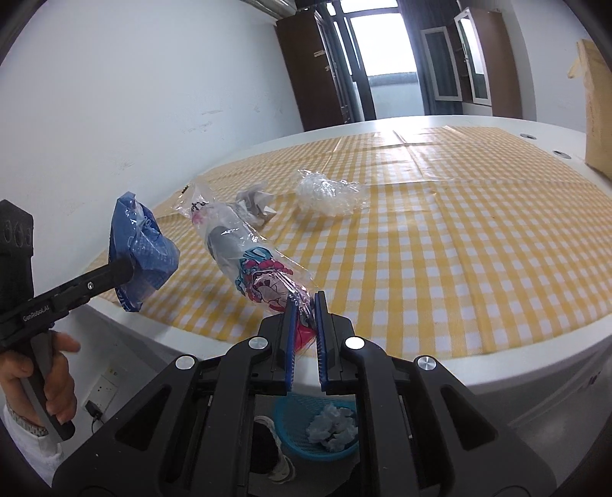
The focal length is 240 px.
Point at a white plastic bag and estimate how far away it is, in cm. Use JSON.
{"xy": [324, 195], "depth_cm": 25.9}
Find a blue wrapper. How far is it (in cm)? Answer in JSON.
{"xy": [137, 237], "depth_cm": 15.1}
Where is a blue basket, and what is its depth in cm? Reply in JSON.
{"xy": [296, 411], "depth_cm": 59.0}
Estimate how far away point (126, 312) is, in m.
0.229
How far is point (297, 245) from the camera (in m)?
0.259
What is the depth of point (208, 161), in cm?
107.3
